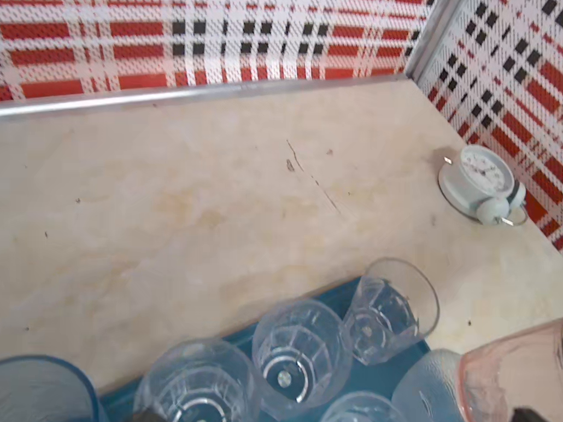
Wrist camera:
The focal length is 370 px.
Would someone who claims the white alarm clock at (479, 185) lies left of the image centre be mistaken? yes
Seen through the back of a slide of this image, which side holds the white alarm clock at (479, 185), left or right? left
